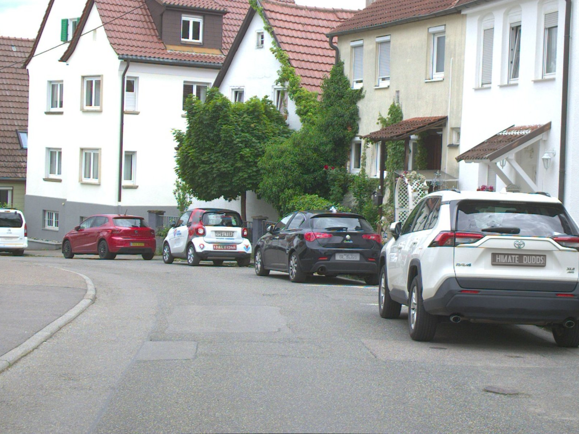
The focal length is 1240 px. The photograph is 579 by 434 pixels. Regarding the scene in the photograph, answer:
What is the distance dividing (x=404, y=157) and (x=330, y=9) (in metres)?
11.7

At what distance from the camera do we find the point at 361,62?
115ft

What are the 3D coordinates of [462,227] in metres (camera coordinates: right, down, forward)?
(1.80, 0.11, 12.91)

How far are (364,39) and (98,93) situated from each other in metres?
17.2

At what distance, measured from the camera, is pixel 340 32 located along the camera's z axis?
4184 cm

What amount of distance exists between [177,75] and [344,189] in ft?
52.7

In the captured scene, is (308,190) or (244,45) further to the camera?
(244,45)

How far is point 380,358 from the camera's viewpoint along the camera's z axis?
39.1 feet

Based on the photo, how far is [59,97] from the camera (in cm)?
5327

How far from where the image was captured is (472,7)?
28.4m

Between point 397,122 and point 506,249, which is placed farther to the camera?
point 397,122

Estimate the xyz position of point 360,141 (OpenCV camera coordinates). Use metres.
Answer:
(2.02, -2.10, 34.90)

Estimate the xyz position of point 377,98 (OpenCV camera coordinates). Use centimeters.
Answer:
(242, -324, 3401)

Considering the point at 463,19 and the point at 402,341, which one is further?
the point at 463,19

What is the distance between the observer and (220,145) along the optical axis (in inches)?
1495

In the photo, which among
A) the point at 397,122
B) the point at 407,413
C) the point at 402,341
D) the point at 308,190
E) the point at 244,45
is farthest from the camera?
the point at 244,45

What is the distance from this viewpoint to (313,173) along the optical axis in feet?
115

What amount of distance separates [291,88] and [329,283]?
1788 centimetres

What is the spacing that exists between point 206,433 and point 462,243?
5.45 meters

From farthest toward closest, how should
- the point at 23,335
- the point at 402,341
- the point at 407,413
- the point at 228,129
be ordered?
the point at 228,129 → the point at 402,341 → the point at 23,335 → the point at 407,413

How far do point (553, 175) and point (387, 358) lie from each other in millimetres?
13442

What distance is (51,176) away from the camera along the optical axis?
5371cm

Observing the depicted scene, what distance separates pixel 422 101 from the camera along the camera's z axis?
31.4 m
